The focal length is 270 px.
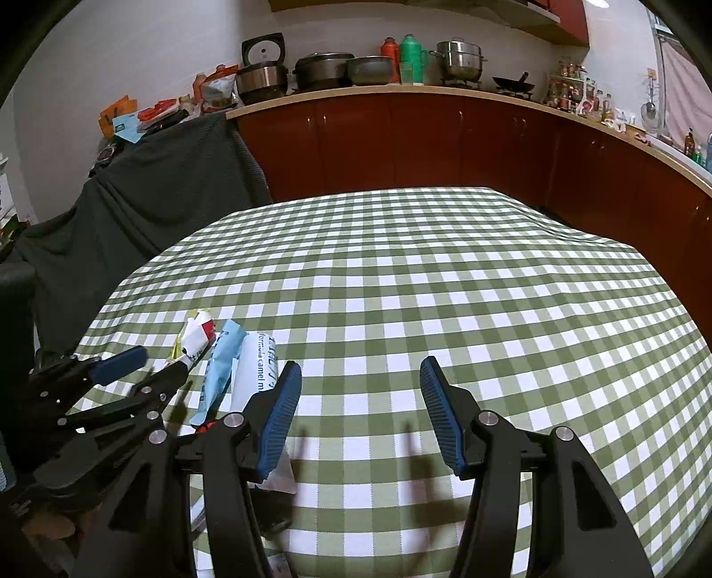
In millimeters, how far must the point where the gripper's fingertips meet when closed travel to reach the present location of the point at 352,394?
40

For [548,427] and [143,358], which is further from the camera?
[143,358]

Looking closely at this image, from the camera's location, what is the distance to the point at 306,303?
22.1 cm

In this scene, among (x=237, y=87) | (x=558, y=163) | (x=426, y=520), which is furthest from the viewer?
(x=558, y=163)

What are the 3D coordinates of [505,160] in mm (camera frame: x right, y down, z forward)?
(792, -758, 1201)

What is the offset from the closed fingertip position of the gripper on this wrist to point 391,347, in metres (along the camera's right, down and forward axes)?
(0.020, -0.003, 0.056)

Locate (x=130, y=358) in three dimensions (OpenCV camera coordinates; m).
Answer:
(-0.177, 0.046, 0.151)

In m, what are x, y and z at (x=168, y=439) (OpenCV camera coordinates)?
(-0.058, 0.043, 0.060)

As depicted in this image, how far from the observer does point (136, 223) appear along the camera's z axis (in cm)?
105.6

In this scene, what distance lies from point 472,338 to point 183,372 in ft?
0.679

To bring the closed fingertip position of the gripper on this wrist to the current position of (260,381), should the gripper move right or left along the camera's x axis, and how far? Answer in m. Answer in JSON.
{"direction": "left", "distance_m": 0.059}

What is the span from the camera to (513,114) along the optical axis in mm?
1038

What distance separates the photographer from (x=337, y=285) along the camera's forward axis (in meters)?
0.235

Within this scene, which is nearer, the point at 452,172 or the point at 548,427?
the point at 548,427

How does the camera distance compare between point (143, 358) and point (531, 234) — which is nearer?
point (143, 358)

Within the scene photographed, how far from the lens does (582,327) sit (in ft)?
0.572

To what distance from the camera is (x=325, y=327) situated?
20.2cm

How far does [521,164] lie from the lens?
1221 mm

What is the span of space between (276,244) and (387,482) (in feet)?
0.943

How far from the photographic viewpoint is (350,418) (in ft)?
0.492

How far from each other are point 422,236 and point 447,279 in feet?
0.303

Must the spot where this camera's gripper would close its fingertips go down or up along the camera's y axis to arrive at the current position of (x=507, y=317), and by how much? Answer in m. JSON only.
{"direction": "up", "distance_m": 0.022}

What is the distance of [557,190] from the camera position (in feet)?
4.274

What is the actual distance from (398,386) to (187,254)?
13.76 inches

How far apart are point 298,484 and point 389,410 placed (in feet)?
0.227

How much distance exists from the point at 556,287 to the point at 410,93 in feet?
3.902

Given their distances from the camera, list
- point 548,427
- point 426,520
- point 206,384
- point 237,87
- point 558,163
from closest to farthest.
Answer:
1. point 426,520
2. point 548,427
3. point 206,384
4. point 237,87
5. point 558,163
